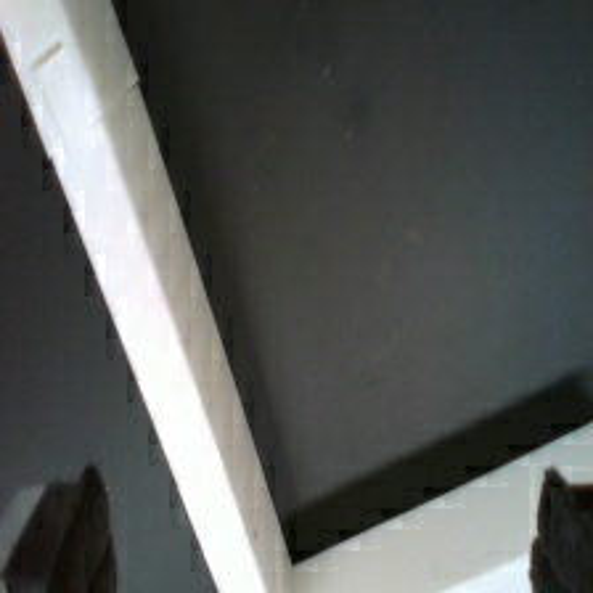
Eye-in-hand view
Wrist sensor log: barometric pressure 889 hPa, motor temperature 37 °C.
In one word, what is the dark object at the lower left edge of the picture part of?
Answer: Gripper
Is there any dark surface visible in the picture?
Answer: Yes, there is.
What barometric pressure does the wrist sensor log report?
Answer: 889 hPa
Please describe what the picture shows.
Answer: The picture shows a close view of pale, straight bars meeting at a corner around a dark grey surface, with dark gripper parts at the lower edges.
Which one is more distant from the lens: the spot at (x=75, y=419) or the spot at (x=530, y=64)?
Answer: The spot at (x=75, y=419).
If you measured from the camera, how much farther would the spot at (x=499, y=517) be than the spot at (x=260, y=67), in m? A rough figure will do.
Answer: ~0.03 m.
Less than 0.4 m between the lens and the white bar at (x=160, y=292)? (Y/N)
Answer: Y.
